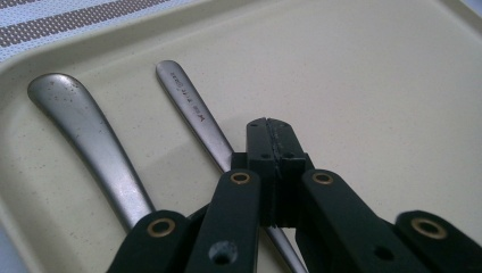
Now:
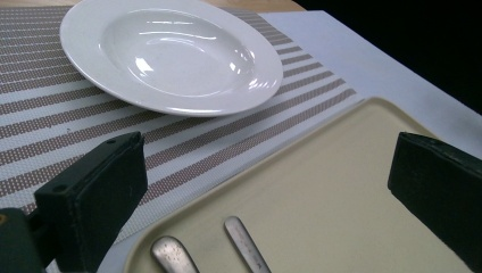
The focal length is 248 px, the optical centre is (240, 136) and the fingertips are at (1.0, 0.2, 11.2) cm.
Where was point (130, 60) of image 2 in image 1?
out of view
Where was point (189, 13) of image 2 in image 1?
out of view
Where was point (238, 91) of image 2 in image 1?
out of view
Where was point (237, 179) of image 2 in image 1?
[175, 12]
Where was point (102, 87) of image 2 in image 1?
out of view
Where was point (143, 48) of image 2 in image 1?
out of view
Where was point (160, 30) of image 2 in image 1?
out of view
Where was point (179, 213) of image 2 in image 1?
[75, 43]
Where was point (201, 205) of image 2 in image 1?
[121, 43]
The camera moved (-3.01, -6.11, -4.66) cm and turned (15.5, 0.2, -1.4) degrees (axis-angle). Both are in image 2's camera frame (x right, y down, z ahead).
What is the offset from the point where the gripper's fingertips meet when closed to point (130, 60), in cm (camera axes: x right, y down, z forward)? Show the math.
In image 1: out of view, so can't triangulate
Depth ≈ 24.5 cm
Right of the camera ≈ -11.0 cm
Down from the camera ≈ -7.6 cm
From the fingertips = (right, down, depth) - fingertips = (-11.0, -7.6, 24.5) - (1.0, 0.2, 11.2) = (-12.0, -7.8, 13.3) cm
If I closed now, would that point be between the fingertips? no
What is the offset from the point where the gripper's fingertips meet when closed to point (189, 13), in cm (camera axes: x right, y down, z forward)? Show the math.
In image 1: out of view, so can't triangulate
Depth ≈ 30.9 cm
Right of the camera ≈ -6.5 cm
Down from the camera ≈ -15.5 cm
From the fingertips = (right, down, depth) - fingertips = (-6.5, -15.5, 30.9) - (1.0, 0.2, 11.2) = (-7.5, -15.7, 19.7) cm
If I closed now, would that point be between the fingertips? no
